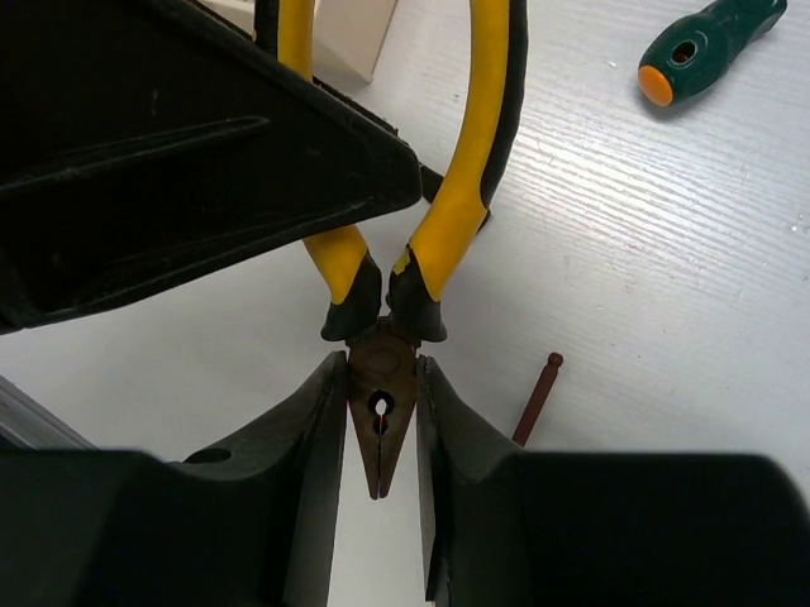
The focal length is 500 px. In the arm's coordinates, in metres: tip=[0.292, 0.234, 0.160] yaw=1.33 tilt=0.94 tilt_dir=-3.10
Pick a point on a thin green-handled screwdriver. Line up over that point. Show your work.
Thin green-handled screwdriver: pixel (696, 49)
Spot straight below the gripper: (384, 366)
Error right in the picture ≈ 0.100 m
Error up in the picture ≈ 0.131 m
Picture right, in the arm's axes = (cos(yaw), sin(yaw)) = (cos(1.33), sin(1.33)) = (0.238, 0.971)
Picture up, in the arm's axes = (-sin(yaw), cos(yaw)) = (-0.971, 0.238)
Move = error right × picture right + error up × picture up = 0.100 × (0.238, 0.971) + 0.131 × (-0.971, 0.238) = (-0.103, 0.128) m
New position = tip + move = (0.292, 0.234) + (-0.103, 0.128) = (0.189, 0.362) m
Distance to move = √((-0.103)² + 0.128²) = 0.164 m
Already lined up (within 0.02 m)? 0.164 ≥ 0.02, so no
